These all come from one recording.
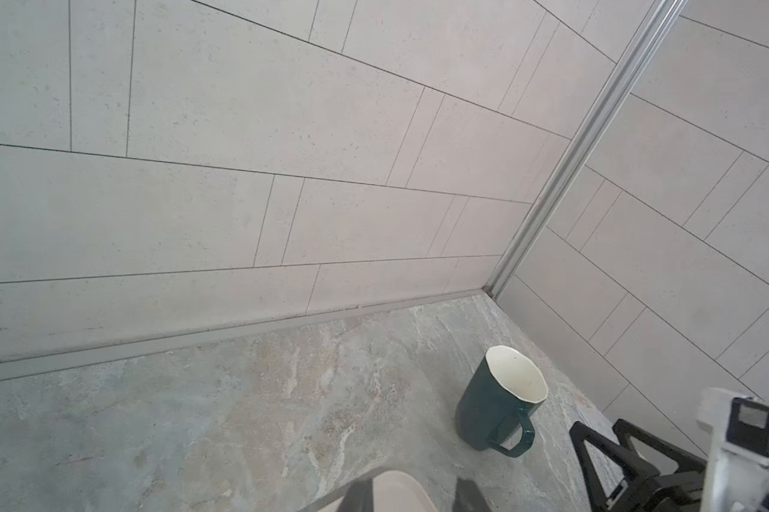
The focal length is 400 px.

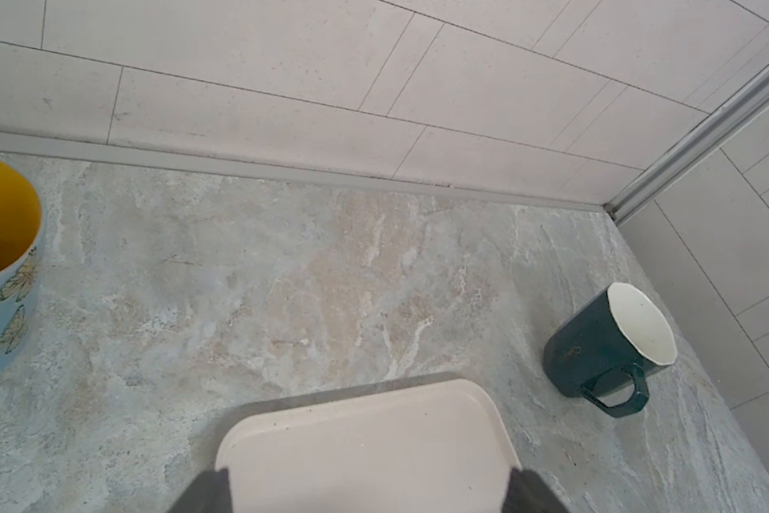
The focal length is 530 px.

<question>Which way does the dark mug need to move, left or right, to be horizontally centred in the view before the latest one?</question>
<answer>Left</answer>
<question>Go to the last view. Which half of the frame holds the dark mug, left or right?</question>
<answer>Right</answer>
